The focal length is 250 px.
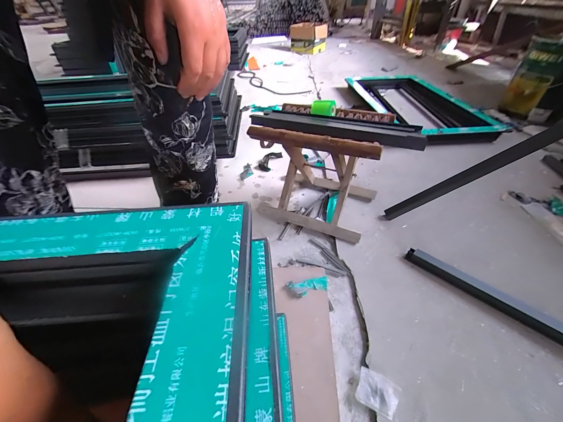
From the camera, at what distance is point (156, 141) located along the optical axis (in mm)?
423

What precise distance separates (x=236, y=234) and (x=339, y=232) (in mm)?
532

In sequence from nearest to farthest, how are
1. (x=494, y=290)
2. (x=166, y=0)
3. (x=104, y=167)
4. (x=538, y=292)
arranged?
(x=166, y=0), (x=494, y=290), (x=538, y=292), (x=104, y=167)

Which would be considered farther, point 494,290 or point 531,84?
point 531,84

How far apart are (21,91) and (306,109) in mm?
582

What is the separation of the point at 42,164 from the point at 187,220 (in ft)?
1.355

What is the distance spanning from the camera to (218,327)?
0.424 feet

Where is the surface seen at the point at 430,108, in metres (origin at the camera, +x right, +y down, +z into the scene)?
(0.828, -0.568, 1.367)

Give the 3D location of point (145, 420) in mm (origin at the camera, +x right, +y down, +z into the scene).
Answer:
(-56, 86, 101)

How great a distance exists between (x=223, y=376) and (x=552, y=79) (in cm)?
164.2

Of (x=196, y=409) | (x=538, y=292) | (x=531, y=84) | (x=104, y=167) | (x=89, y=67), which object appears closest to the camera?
(x=196, y=409)

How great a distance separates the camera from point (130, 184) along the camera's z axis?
3.053ft

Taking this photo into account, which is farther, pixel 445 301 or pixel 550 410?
pixel 445 301

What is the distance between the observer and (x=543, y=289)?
0.595 metres

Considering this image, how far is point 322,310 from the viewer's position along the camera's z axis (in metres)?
0.531

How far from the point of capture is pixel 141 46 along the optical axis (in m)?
0.312

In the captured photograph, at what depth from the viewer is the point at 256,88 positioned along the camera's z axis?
6.500ft

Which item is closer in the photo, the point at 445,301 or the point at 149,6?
the point at 149,6

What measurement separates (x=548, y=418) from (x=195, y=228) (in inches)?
24.52

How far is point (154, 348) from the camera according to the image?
122mm

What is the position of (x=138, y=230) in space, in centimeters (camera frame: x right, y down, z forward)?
(-10.7, 1.4, 18.4)

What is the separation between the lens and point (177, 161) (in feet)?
1.463

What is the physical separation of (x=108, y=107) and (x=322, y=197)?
778mm
